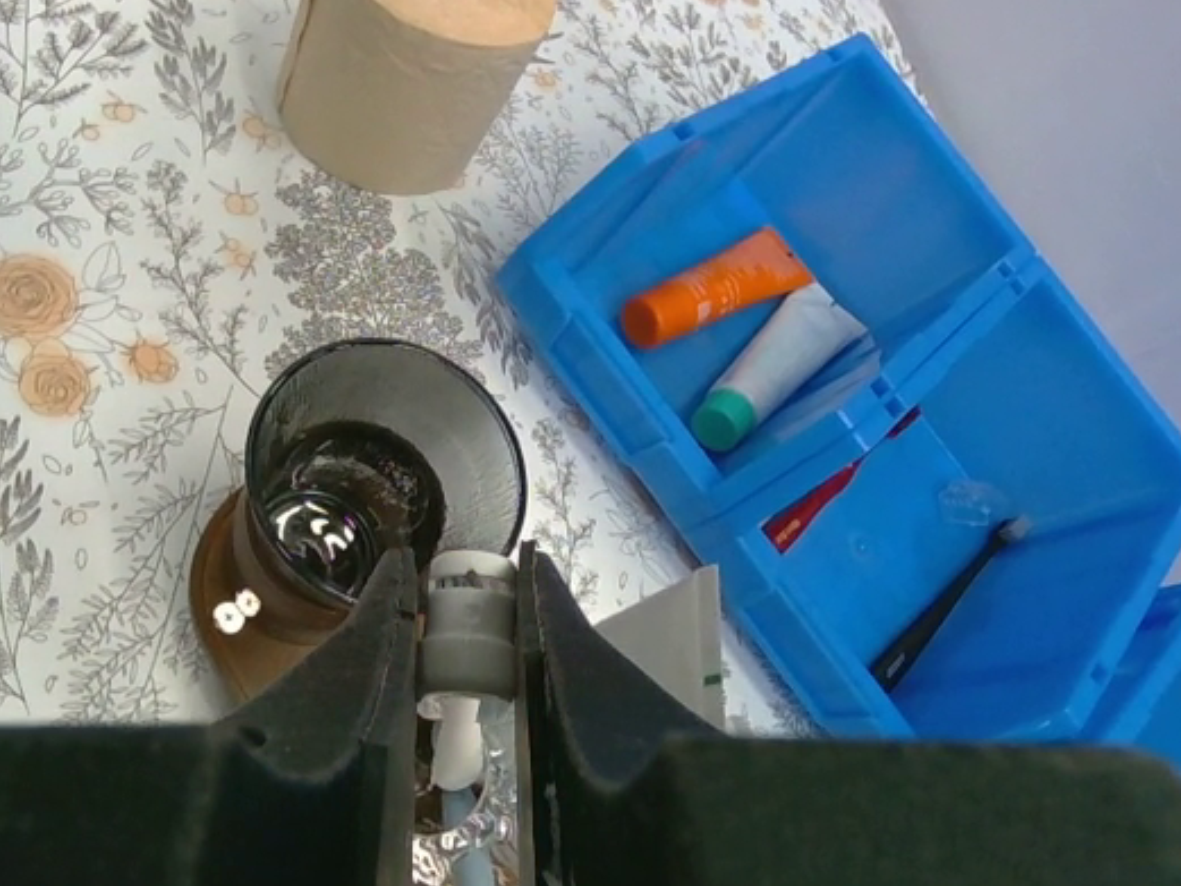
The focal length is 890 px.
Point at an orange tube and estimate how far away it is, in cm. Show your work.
Pixel: (760, 268)
Opposite edges: (698, 266), (722, 314)
Span in the image = √((722 − 698)² + (314 − 266)²) = 54 px
Physical span ≈ 2.9 cm
Depth = focal length × physical span ÷ span in the image = 890 × 2.9 ÷ 54 = 47.8 cm
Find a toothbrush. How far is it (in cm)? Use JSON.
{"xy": [891, 665], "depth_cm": 46.1}
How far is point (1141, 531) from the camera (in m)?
0.443
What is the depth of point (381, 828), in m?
0.066
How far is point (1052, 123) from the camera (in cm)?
63.0
